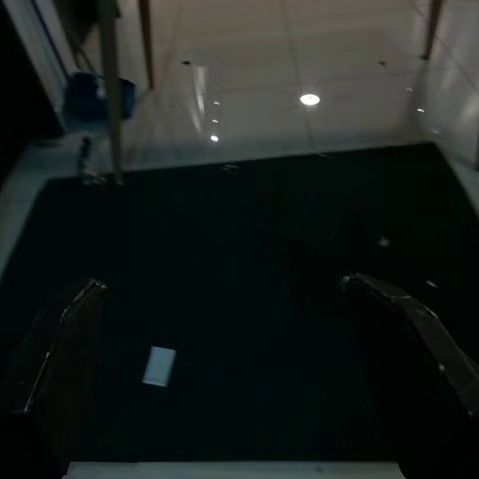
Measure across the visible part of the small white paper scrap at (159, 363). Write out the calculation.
Actual span: about 7.8 cm
Opposite edges: (154, 384), (164, 349)
Span in the image = sqrt((164 - 154)^2 + (384 - 349)^2) = 36 px
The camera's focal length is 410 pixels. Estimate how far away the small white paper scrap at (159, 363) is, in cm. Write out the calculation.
Depth = focal length * actual span / span in the image = 410 * 7.8 / 36 = 88.8 cm
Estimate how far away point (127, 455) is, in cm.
80.5
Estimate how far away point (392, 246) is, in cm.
98.7
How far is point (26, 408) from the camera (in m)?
0.07
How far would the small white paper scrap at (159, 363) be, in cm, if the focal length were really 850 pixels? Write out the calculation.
Depth = focal length * actual span / span in the image = 850 * 7.8 / 36 = 184.2 cm
